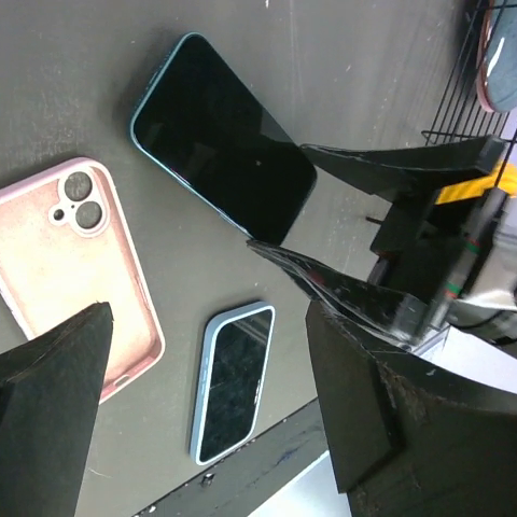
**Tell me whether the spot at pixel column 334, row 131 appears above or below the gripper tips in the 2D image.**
above

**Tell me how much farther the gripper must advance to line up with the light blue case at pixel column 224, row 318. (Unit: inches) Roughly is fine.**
4

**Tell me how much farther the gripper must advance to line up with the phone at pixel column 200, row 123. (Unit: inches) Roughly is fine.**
5

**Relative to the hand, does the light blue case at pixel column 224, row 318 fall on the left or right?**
right

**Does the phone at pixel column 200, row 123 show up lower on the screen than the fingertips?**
no

